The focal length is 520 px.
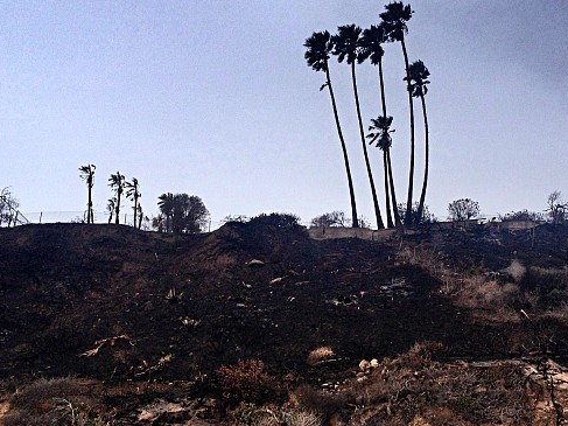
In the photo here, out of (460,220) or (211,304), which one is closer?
(211,304)

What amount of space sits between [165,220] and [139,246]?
8863 mm

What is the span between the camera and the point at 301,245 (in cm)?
2861

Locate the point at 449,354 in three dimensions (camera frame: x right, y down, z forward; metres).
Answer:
(4.17, 3.56, 12.59)

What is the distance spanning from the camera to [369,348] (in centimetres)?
1387

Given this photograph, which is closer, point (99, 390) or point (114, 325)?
point (99, 390)

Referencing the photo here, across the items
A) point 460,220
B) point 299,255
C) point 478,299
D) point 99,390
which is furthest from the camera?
point 460,220

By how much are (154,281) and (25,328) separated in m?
5.93

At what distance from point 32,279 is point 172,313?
8474mm

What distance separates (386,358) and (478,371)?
2.45m

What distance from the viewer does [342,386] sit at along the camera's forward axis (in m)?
11.9

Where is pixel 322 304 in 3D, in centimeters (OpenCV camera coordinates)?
(142, 325, 1849)

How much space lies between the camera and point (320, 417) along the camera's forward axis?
1042cm

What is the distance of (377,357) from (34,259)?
18.8 m

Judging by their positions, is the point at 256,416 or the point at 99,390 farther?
the point at 99,390

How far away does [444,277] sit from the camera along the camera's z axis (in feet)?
68.1

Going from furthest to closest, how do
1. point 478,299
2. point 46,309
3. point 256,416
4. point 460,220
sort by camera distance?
point 460,220, point 46,309, point 478,299, point 256,416

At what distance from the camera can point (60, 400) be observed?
37.9ft

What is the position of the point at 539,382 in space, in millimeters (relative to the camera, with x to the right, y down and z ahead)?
(5483, 3646, 10493)

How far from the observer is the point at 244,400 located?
11.4 meters

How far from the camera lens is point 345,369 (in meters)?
12.9

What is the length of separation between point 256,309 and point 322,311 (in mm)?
2438

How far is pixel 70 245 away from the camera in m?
27.9
